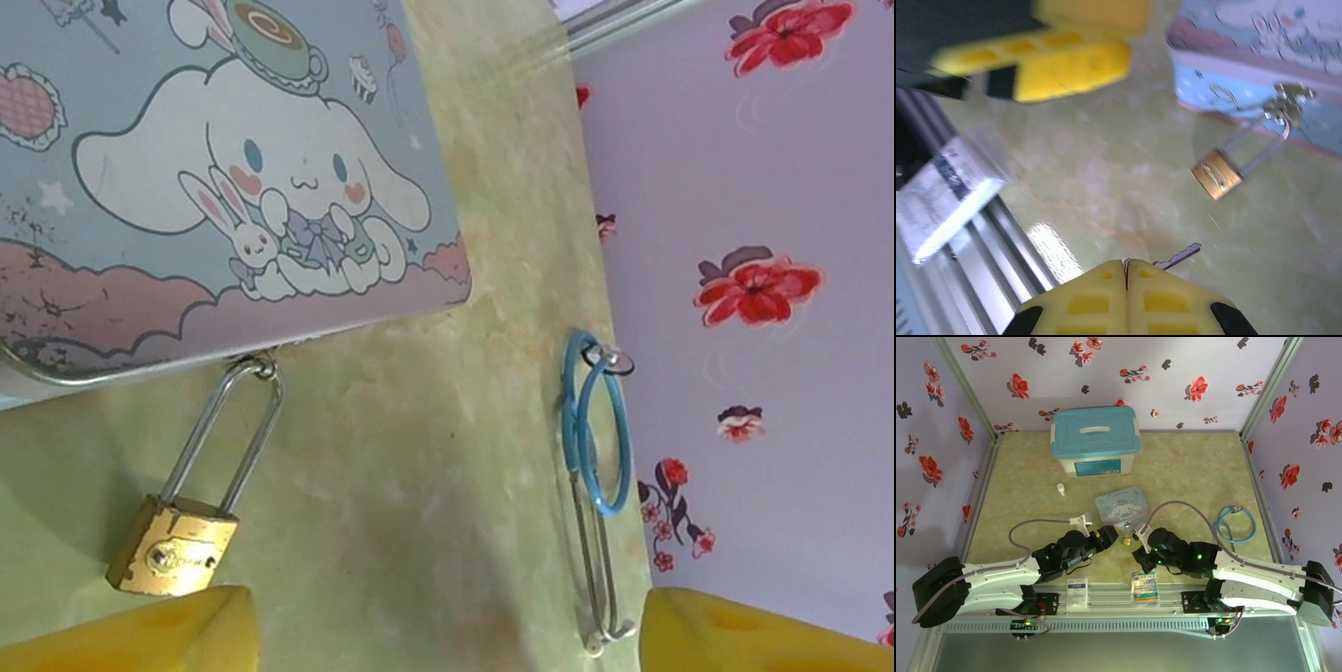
Question: Should the end effector go left or right so it's aligned with the pale blue cartoon-printed tin at (x=159, y=172)?
Answer: Left

Question: Should the end effector go left or right so it's aligned with the small brass-gold block padlock at (x=174, y=551)?
Answer: Left

Question: Tell me how far into the scene the pale blue cartoon-printed tin at (x=159, y=172) sits, measured from the camera.
Answer: Approximately 13.4 cm

Question: Along the viewing direction, how far away is the small brass-gold block padlock at (x=174, y=551)?
Answer: Approximately 18.3 cm

